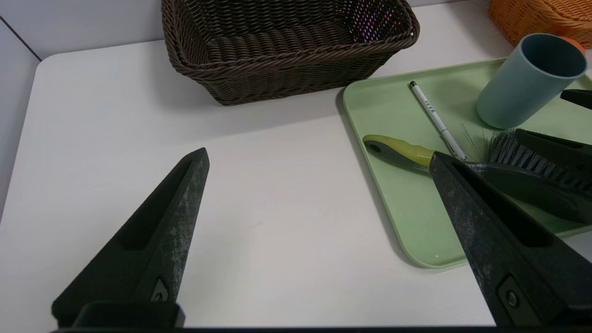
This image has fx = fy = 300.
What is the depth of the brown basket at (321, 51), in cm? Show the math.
Real size ≈ 26.2 cm
Edges: (168, 52), (396, 52)
Apparent size = 396 − 168 = 228 px
Depth = focal length × real size ÷ apparent size = 300 × 26.2 ÷ 228 = 34.5 cm
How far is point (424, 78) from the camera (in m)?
0.449
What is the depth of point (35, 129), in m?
0.392
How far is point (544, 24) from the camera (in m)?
0.422
